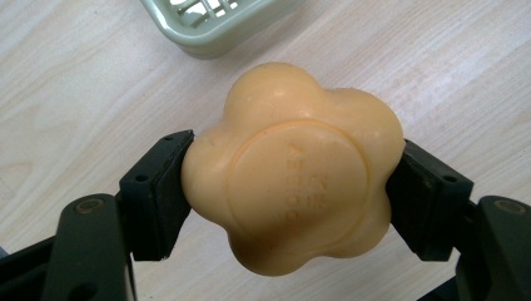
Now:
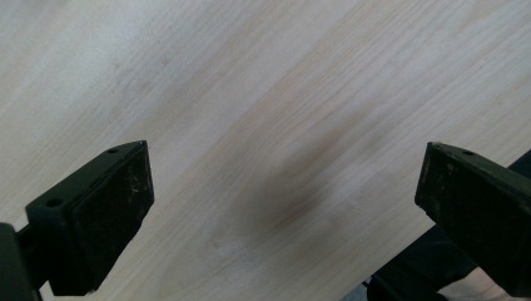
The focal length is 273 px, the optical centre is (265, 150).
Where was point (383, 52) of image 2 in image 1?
[454, 136]
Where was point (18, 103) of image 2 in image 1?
hidden
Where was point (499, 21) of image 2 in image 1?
out of view
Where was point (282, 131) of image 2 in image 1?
hidden
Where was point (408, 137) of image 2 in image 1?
hidden
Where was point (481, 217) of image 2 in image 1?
on the gripper
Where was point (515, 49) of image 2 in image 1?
out of view
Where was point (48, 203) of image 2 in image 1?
on the gripper
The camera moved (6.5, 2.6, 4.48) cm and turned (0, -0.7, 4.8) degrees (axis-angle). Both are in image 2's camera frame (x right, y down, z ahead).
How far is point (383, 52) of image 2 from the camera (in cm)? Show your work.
Same point in image 1: (454, 136)
Lens distortion: small
Corrected for the turn = (454, 136) rotated by (0, 0.7, -4.8) degrees = (457, 120)
Disparity in x = 457 − 383 = 74 px
Pixels from centre = 457 − 265 = 192 px
Depth = (focal length × move right − pixels from centre × move ahead) ÷ disparity = (273 × 6.5 − 192 × 4.48) ÷ 74 = (1774.5 − 860.16) ÷ 74 = 914.34 ÷ 74 = 12.4 cm
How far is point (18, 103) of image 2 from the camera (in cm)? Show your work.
Same point in image 1: hidden, so can't triangulate
Depth by eye ≈ 12.6 cm
